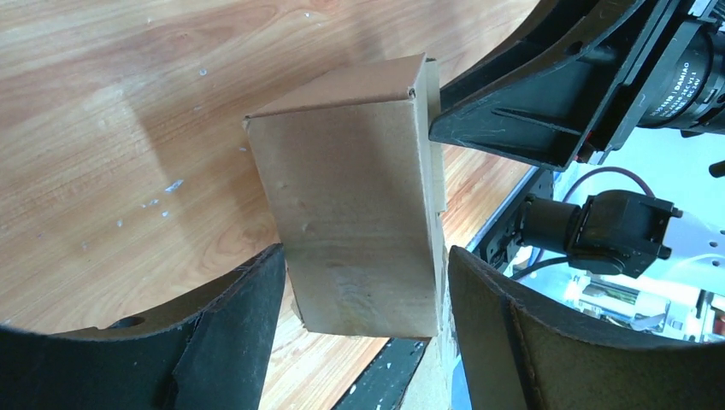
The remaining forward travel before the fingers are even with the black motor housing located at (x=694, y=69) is 9 cm.
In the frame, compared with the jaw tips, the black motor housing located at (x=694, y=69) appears higher.
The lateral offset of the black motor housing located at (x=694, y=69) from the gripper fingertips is 17 cm to the right.
